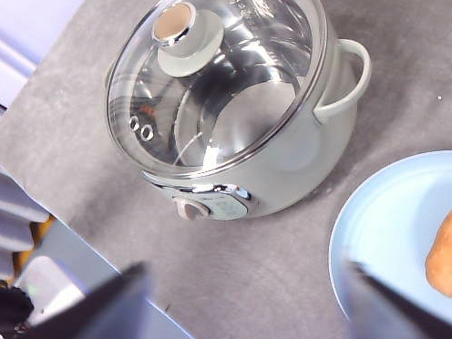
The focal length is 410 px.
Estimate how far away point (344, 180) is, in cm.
44.5
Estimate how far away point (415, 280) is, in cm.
37.6
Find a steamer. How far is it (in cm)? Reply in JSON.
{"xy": [249, 147], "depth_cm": 34.4}
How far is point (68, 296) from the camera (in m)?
0.640
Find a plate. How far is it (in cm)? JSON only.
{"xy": [385, 237], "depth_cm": 39.9}
